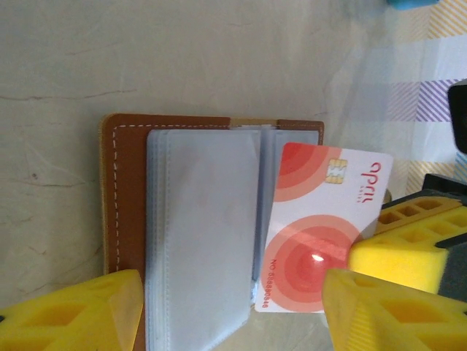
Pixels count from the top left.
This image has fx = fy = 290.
Query: In normalised coordinates running from -1 at the left edge to +1 at the right edge, is the card located at (x=330, y=188)'s horizontal coordinate negative or positive? Return JSON.
Result: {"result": "positive"}
Query: Turning the camera which way, left or right, would succeed in moving the brown cover located at (x=124, y=131) toward the centre of the frame? Return JSON.
Result: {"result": "left"}
